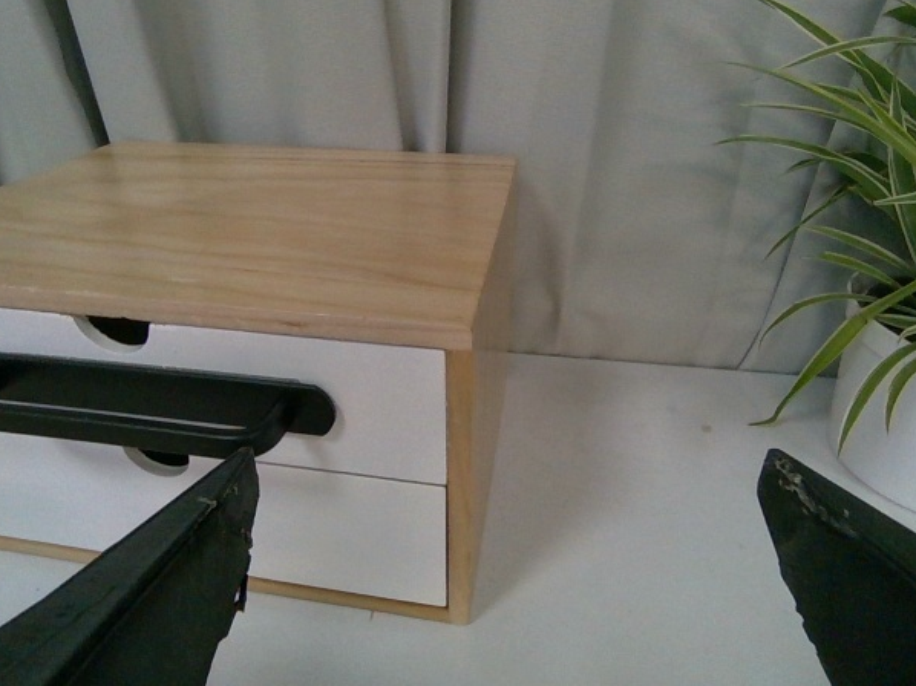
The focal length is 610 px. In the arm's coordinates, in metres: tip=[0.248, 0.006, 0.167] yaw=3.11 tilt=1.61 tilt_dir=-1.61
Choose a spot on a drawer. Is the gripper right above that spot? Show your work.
Drawer: at (392, 395)
Going straight down, the gripper lands at: (488, 676)
Offset right in the picture ≈ -0.034 m
Offset up in the picture ≈ 0.151 m
Picture right, in the arm's axes = (cos(yaw), sin(yaw)) = (cos(3.11), sin(3.11)) = (-1.000, 0.032)
Picture up, in the arm's axes = (-sin(yaw), cos(yaw)) = (-0.032, -1.000)
Move = offset right · picture right + offset up · picture up = -0.034 · (-1.000, 0.032) + 0.151 · (-0.032, -1.000) = (0.029, -0.152) m
Goal = tip + move = (0.248, 0.006) + (0.029, -0.152) = (0.277, -0.146) m
Distance to move = √(0.029² + (-0.152)²) = 0.155 m
Lined up (within 0.02 m)? 0.155 ≥ 0.02, so no
